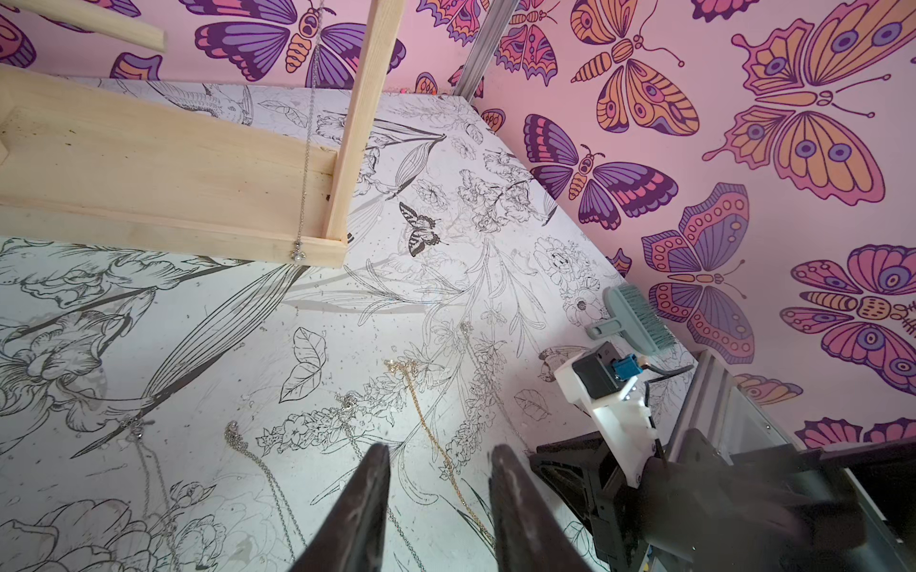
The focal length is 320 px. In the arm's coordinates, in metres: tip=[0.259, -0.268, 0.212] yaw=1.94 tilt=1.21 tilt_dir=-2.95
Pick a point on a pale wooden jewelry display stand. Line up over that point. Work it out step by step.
Pale wooden jewelry display stand: pixel (122, 171)
Going straight down, the gripper lands at: (329, 525)
Offset right in the picture: about -0.254 m
Offset up in the picture: about 0.254 m
Picture right, in the arm's axes = (cos(yaw), sin(yaw)) = (cos(1.94), sin(1.94)) = (-0.361, 0.933)
Picture up, in the arm's axes = (-sin(yaw), cos(yaw)) = (-0.933, -0.361)
Move = offset right * picture right + offset up * picture up = -0.254 * (-0.361, 0.933) + 0.254 * (-0.933, -0.361) = (-0.145, -0.329) m
New position = tip + move = (0.259, -0.268) + (-0.145, -0.329) = (0.114, -0.597) m
Length of the move = sqrt((-0.145)^2 + (-0.329)^2) = 0.360 m
Already lined up (within 0.02 m)? 0.360 >= 0.02, so no
